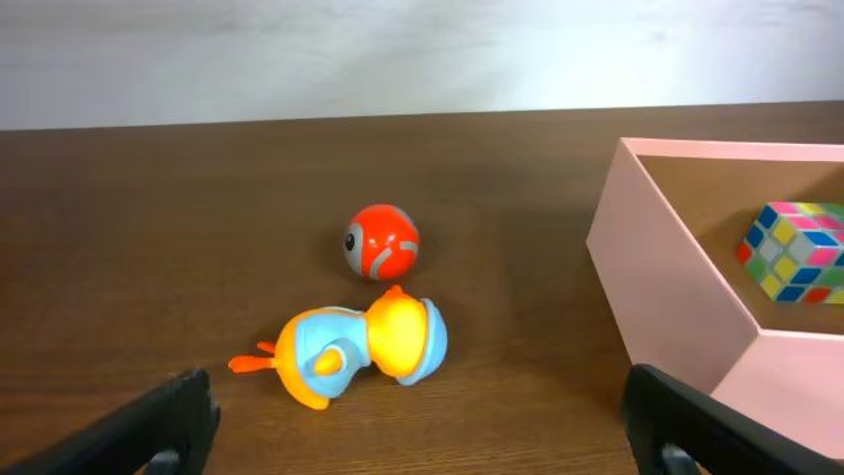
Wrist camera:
Which side of the colourful cube at <793, 244>, right or left as the camera sees it, would you poke so that it slides closer to the orange-and-blue duck toy at <335, 338>? right
If the colourful cube at <793, 244> stays put and the orange-and-blue duck toy at <335, 338> is nudged so they separate, which way is the orange-and-blue duck toy at <335, 338> nudged, left or right, as the camera sees it? left
Which of the colourful cube at <793, 244> or the orange-and-blue duck toy at <335, 338> would a wiper moving upward from the image's bottom border reach sooner? the orange-and-blue duck toy
